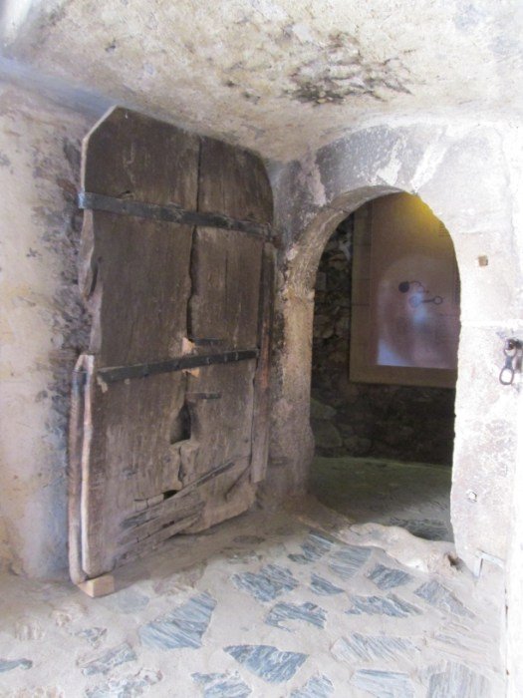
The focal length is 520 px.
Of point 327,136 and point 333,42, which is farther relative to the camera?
point 327,136

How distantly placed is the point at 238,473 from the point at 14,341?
119 cm

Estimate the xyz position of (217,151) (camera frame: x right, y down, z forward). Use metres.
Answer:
(-0.19, -0.85, 2.25)

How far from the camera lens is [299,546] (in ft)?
7.69

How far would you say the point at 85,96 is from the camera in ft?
6.22

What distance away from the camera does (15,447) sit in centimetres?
183

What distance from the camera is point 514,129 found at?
72.1 inches

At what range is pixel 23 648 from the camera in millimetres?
1568

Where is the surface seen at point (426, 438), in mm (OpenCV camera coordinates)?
(1393, 751, 4391)

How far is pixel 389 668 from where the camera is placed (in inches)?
62.4

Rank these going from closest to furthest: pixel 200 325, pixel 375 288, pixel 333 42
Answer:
pixel 333 42 < pixel 200 325 < pixel 375 288

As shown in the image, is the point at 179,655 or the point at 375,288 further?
the point at 375,288

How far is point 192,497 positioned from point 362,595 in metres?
0.80

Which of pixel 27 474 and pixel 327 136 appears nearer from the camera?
pixel 27 474

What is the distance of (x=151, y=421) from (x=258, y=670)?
93cm

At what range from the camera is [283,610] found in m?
1.86

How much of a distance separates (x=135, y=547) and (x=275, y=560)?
0.59 meters

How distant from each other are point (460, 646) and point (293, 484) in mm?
1239

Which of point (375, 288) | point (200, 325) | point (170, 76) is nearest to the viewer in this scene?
point (170, 76)

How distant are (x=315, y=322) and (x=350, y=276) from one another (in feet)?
1.62

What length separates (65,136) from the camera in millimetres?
1928

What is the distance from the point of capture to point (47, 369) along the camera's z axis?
1903mm

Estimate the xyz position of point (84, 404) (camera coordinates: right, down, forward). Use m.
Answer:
(-0.62, 0.19, 1.82)
